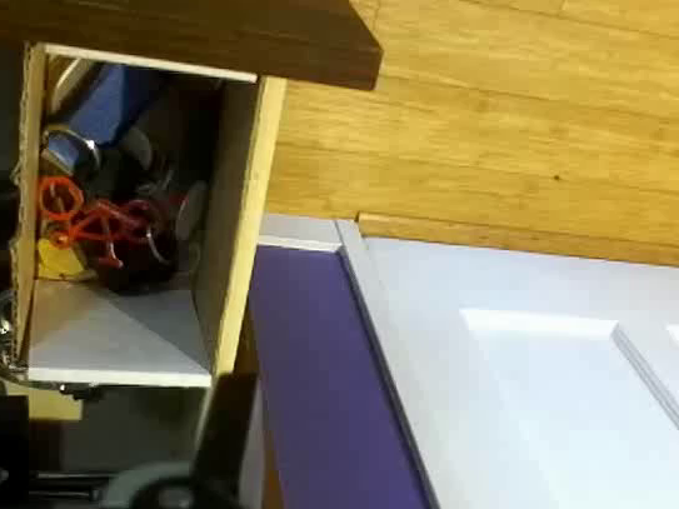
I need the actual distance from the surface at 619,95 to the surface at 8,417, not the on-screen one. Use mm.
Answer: 1320 mm
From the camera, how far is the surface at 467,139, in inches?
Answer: 61.4 in
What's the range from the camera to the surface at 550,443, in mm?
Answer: 1235 mm
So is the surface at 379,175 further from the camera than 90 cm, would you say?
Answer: Yes
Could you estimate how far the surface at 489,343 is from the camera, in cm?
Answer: 140.5 cm
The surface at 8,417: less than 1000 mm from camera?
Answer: Yes
